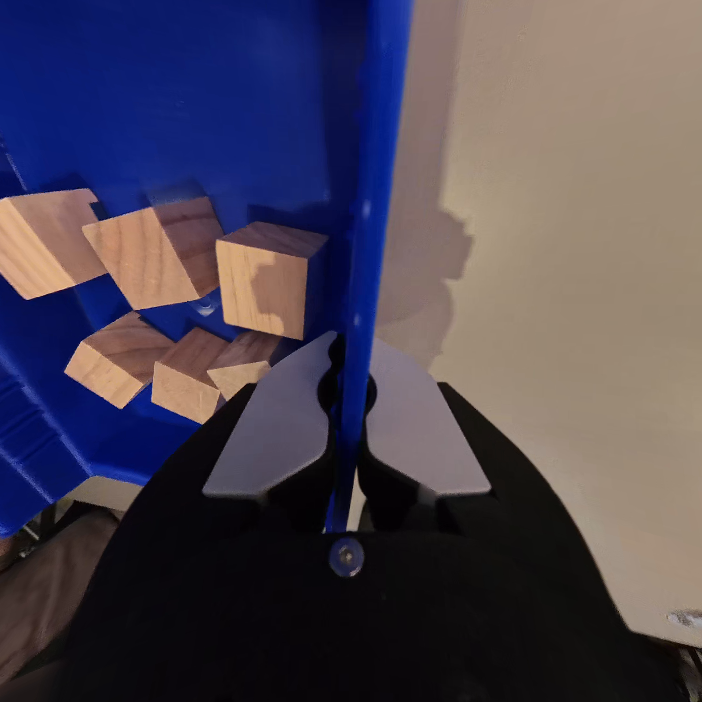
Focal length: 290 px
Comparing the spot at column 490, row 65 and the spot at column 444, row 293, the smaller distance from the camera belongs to the spot at column 490, row 65.
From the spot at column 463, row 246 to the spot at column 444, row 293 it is 1.0 in.
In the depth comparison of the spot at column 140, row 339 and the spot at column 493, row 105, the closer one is the spot at column 493, row 105.
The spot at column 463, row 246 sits 5.5 in from the camera.
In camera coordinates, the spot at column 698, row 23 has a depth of 3.6 in.
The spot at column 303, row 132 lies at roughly 4.8 in from the camera.
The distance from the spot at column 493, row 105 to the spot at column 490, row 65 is 0.5 in.
